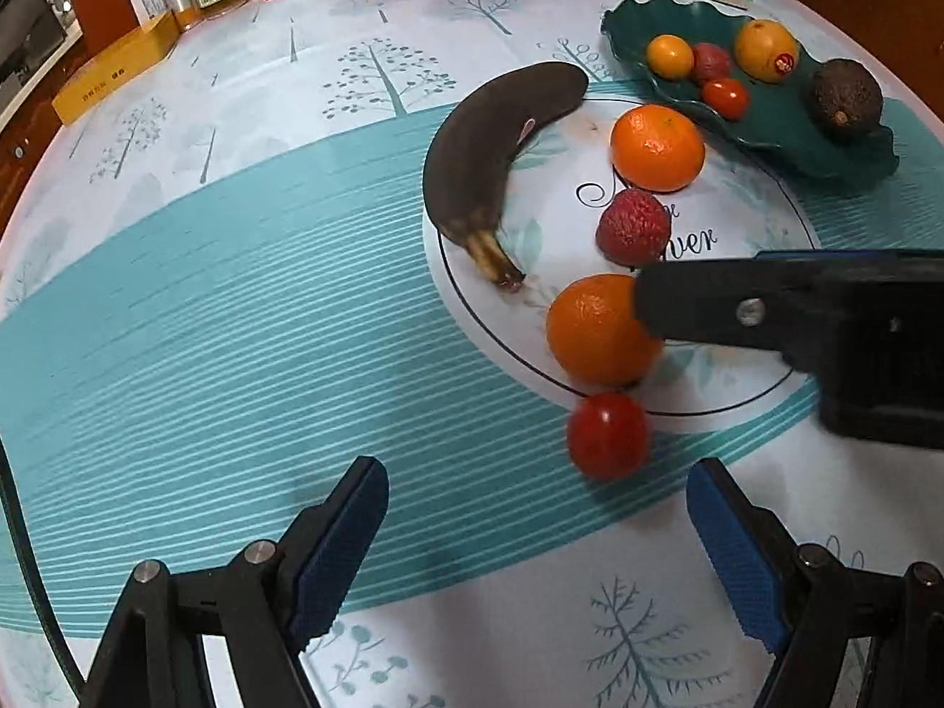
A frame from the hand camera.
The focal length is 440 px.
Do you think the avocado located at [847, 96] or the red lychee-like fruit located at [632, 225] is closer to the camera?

the red lychee-like fruit

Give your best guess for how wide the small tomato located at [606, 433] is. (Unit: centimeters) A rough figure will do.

approx. 3 centimeters

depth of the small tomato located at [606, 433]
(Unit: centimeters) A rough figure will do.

approx. 13 centimeters

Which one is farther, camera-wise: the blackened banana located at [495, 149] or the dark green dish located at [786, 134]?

the dark green dish

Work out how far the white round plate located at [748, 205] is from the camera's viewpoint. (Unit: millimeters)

approx. 206 millimeters

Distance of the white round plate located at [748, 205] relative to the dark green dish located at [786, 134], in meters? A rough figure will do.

approx. 0.09 meters

